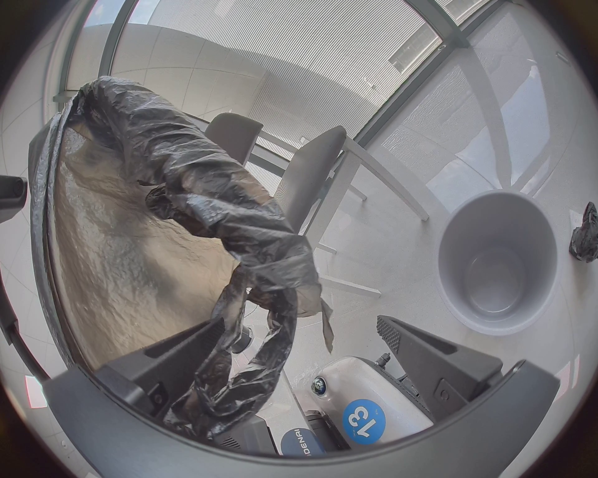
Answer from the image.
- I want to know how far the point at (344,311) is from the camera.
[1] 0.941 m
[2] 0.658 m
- [2] 0.658 m
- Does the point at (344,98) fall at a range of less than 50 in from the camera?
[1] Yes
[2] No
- [1] Yes
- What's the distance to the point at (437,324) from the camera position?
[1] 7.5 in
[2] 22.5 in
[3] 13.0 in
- [3] 13.0 in
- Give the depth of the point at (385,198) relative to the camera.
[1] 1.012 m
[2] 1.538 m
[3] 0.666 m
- [3] 0.666 m
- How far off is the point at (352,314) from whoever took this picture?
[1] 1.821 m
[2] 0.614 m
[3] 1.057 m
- [2] 0.614 m
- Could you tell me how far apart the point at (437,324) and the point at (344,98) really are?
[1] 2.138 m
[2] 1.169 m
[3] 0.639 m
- [2] 1.169 m
